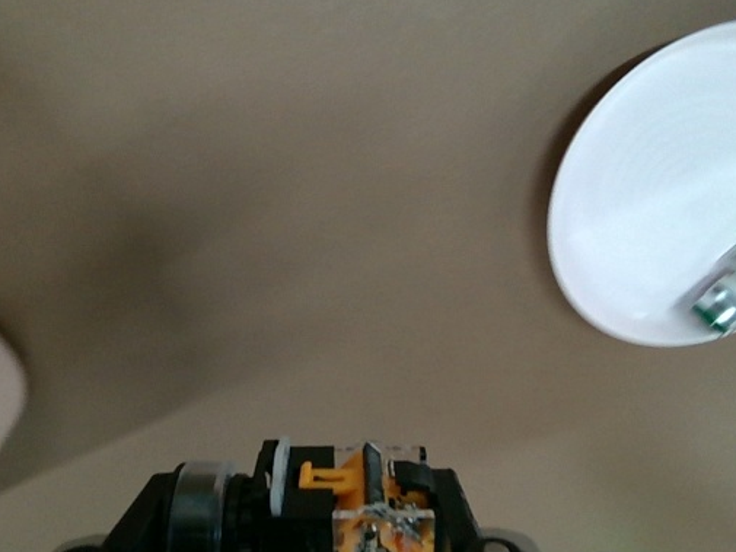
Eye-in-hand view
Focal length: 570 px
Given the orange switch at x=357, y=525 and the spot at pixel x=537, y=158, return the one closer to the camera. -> The orange switch at x=357, y=525
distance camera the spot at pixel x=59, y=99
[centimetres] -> 28.9 centimetres
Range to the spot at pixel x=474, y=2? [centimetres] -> 29.1 centimetres
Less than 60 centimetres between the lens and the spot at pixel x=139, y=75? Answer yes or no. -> Yes
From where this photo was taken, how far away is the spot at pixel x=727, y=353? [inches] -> 15.4 inches
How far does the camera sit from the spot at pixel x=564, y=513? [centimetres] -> 43.8 centimetres
